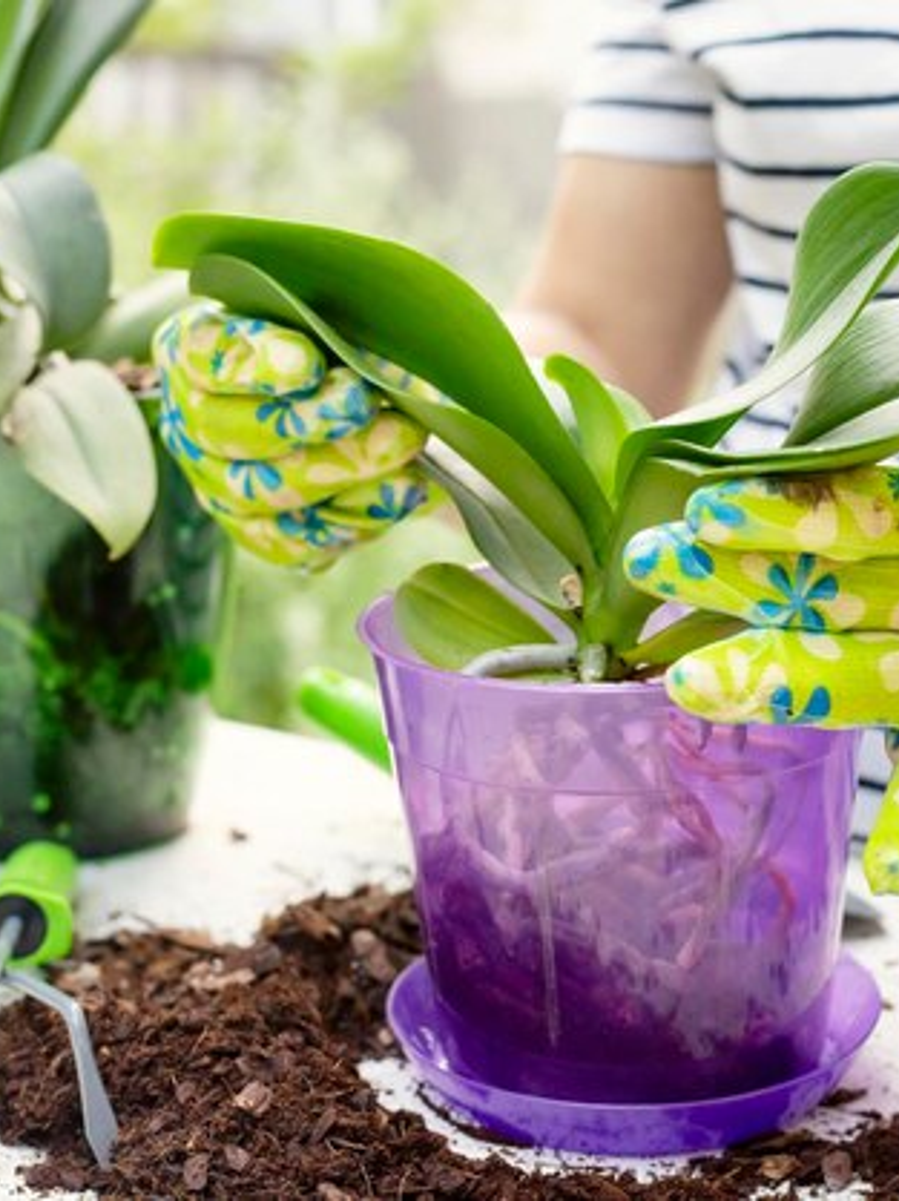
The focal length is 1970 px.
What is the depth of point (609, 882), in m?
0.616
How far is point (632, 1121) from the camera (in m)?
0.638
